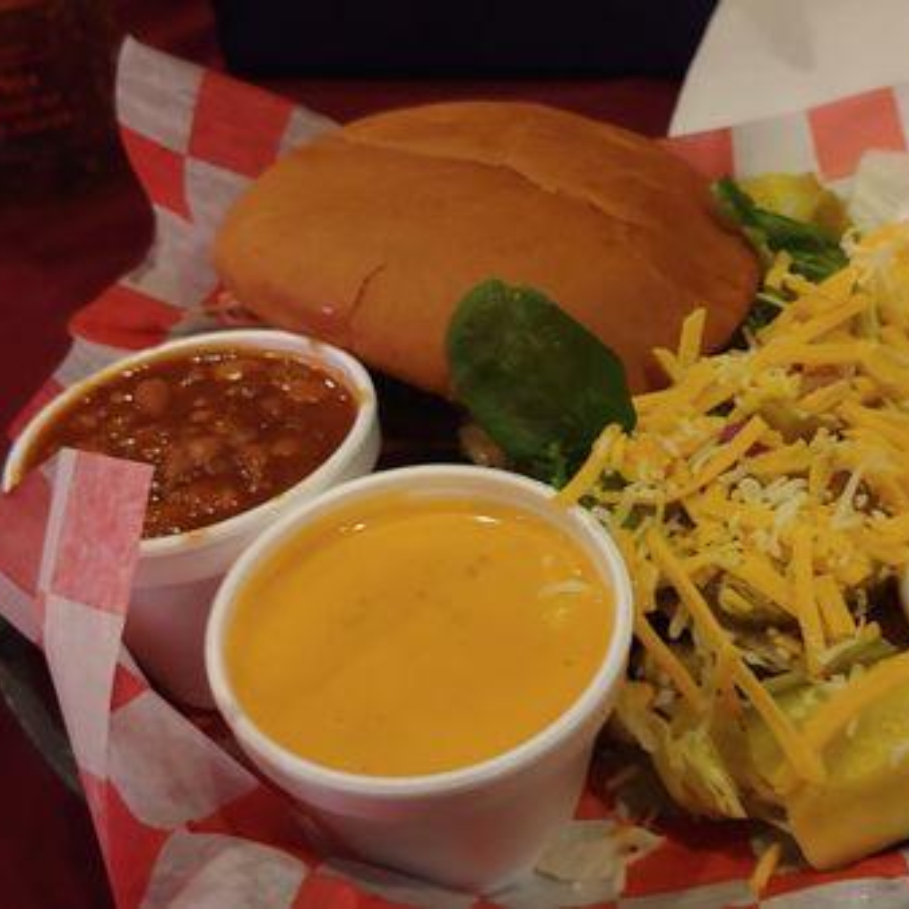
Straight-line distance, the white foam cup seen at (463,800) to the sesame-free top bun seen at (480,221): 5.7 inches.
The depth at the white foam cup seen at (463,800) is 13.3 inches.
Going straight from the side salad seen at (859,512) to the grated cheese pile seen at (856,469) covers 0.3 inches.
Relative to the camera, the side salad seen at (859,512) sits at a depth of 15.5 inches.
The camera sees the grated cheese pile seen at (856,469) at a depth of 15.5 inches.
As far as I can tell, the spot at pixel (746,22) is 22.7 inches from the camera.
